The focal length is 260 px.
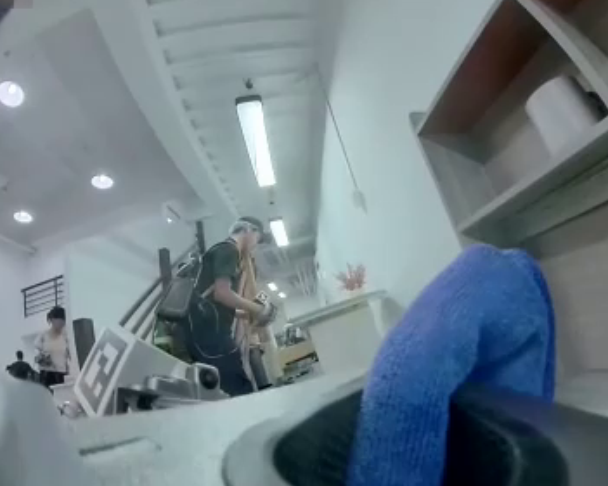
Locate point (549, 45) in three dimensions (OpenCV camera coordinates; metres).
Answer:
(0.339, -0.318, 0.218)

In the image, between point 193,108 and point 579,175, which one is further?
point 193,108

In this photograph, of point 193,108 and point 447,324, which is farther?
point 193,108

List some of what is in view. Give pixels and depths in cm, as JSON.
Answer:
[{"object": "blue fabric", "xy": [446, 355], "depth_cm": 6.6}]

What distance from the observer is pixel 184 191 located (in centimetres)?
371.4

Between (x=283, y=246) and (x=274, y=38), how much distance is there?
2.732 metres

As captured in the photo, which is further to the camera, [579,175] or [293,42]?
[293,42]

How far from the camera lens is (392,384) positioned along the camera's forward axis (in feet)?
0.218

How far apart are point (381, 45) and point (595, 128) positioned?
0.972 meters

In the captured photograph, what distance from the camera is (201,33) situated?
1.622 meters

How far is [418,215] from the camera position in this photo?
0.865m

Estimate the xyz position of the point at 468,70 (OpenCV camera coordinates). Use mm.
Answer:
(230, -275, 300)

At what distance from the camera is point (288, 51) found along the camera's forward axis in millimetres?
1864

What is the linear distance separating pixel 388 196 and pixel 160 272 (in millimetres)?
4257

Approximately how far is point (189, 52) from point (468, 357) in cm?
239.5

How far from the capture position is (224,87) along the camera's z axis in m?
2.107

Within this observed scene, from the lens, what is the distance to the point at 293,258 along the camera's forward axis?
4025 millimetres

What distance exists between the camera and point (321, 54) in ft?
5.871
